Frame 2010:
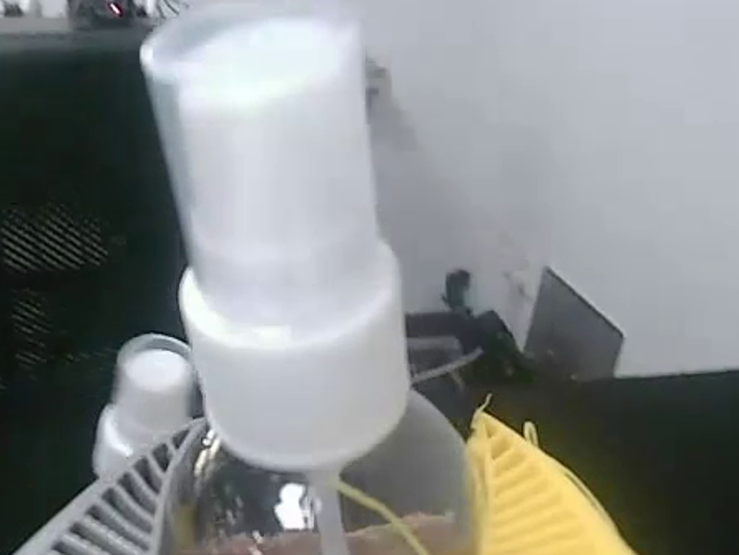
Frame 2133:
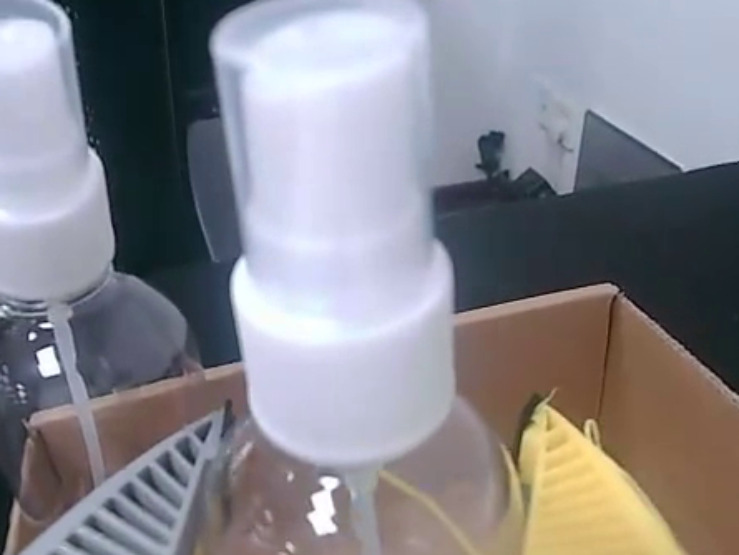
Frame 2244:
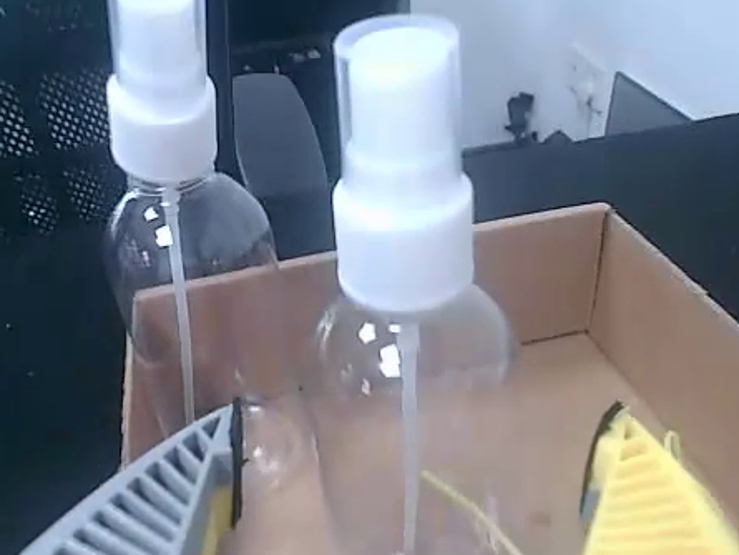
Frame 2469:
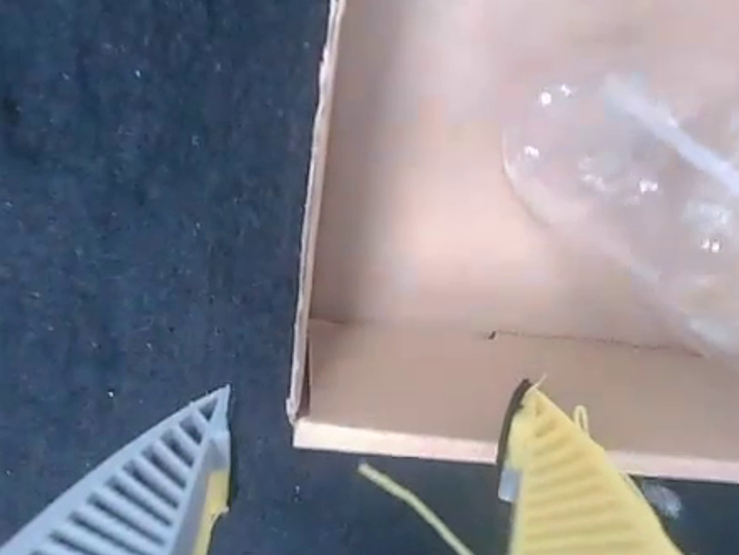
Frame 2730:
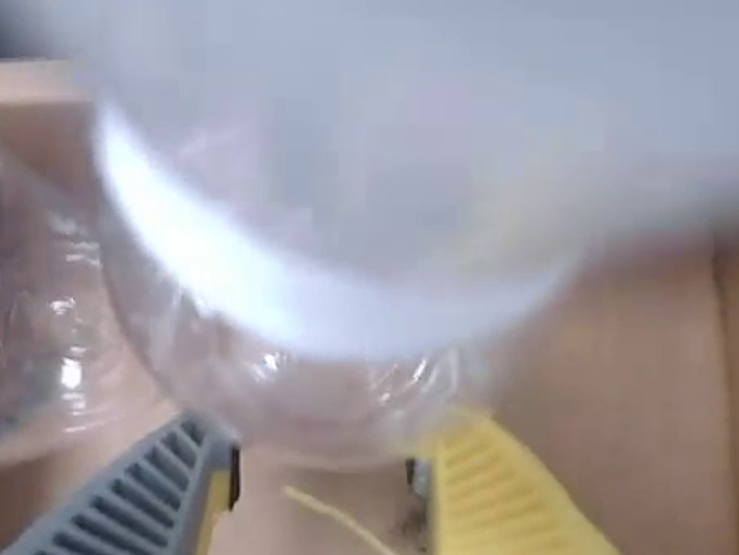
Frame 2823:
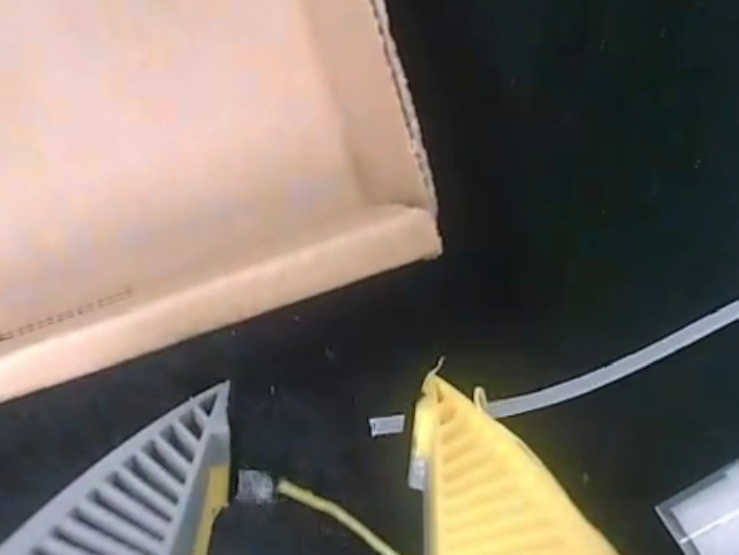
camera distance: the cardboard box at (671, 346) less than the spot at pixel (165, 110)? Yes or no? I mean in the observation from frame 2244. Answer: No
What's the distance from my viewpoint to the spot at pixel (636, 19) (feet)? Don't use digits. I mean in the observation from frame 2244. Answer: Five feet
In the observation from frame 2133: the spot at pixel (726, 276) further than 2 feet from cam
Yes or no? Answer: No
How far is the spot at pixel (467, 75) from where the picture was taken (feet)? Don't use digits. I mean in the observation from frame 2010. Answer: Six feet
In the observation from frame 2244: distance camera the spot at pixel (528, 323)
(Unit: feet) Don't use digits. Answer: One foot
